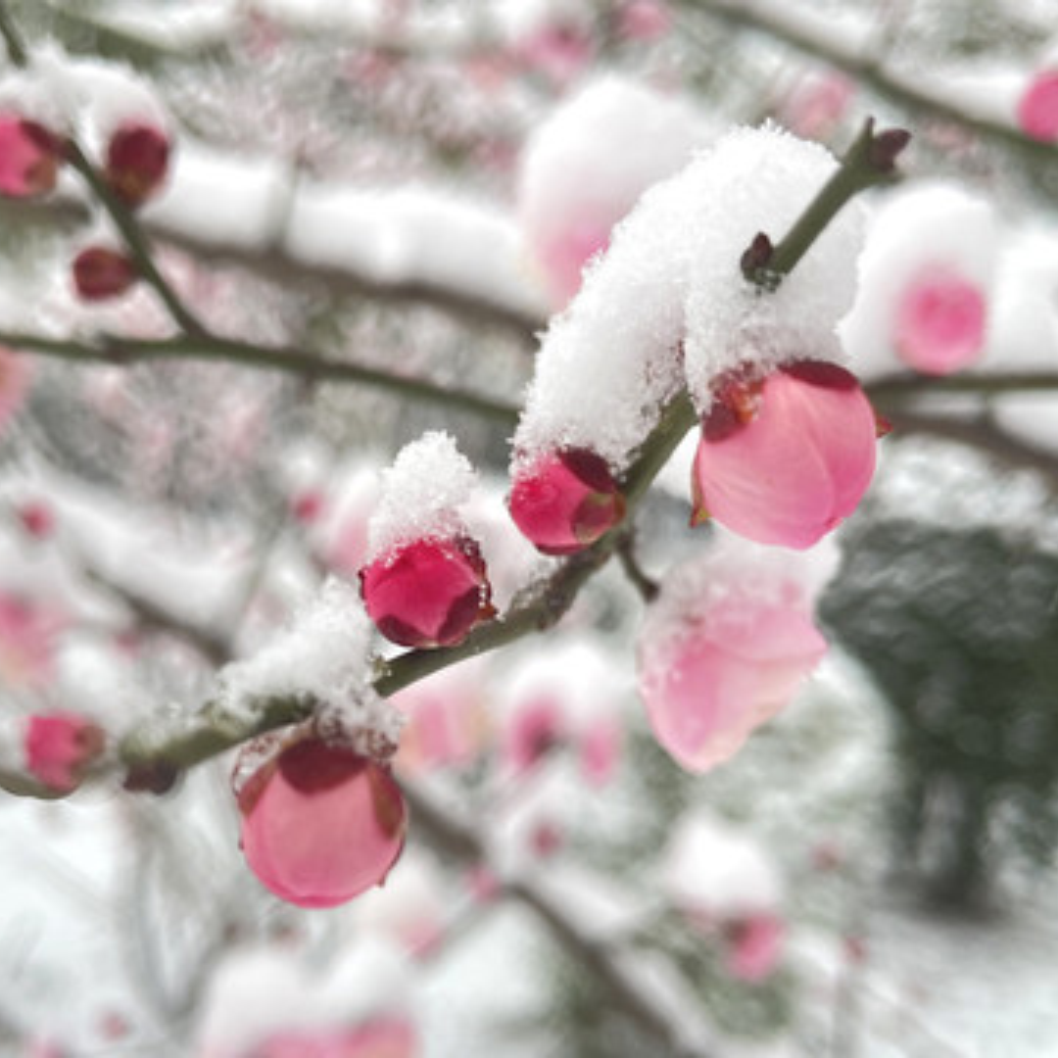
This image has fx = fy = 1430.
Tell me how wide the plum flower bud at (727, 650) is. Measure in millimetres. 10 millimetres
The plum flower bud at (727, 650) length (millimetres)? 15 millimetres
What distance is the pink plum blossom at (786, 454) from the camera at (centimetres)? 6.4 centimetres
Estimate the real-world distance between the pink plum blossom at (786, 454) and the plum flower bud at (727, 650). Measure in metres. 0.025 metres
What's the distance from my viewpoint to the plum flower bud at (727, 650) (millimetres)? 86 millimetres
